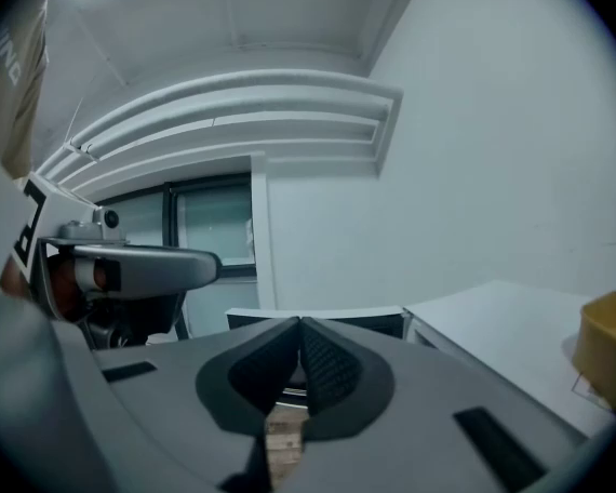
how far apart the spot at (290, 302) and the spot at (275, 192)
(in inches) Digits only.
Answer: 32.4
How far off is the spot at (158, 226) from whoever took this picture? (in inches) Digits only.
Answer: 49.7
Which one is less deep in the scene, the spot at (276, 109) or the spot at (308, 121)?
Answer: spot at (276, 109)
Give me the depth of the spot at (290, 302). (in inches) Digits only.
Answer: 46.6
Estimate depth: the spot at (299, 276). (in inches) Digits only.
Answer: 46.8
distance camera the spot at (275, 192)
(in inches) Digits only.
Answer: 45.6
